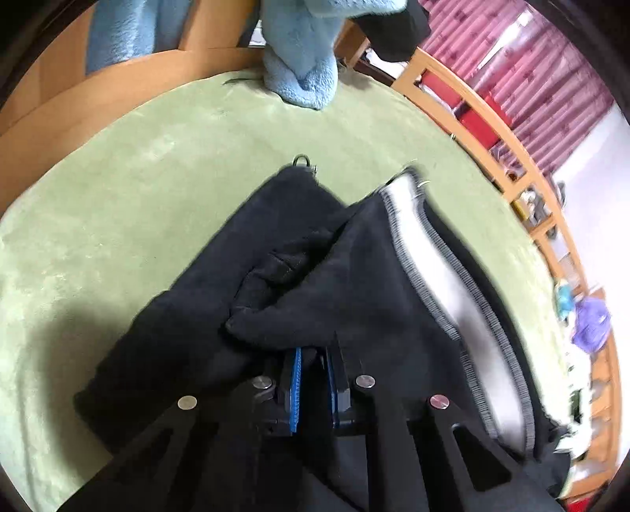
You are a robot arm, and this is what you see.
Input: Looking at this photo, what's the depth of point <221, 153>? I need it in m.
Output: The camera is 0.182 m from point <221, 153>.
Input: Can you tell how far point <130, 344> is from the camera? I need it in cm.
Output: Somewhere near 9.1 cm.
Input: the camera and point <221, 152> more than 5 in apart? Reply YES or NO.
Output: YES
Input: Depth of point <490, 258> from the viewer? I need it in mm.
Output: Point <490, 258> sits about 381 mm away.
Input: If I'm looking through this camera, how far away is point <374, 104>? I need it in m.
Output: Close to 0.504 m.
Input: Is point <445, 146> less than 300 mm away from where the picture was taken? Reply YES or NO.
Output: NO
